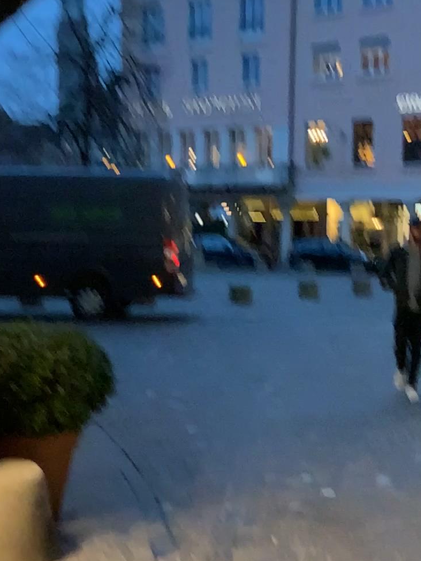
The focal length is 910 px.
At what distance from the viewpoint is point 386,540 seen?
4282mm

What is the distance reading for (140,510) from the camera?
4754 mm

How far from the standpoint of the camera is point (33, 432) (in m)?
4.46

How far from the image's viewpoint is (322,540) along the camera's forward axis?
432cm

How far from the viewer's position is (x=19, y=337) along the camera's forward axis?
469 cm
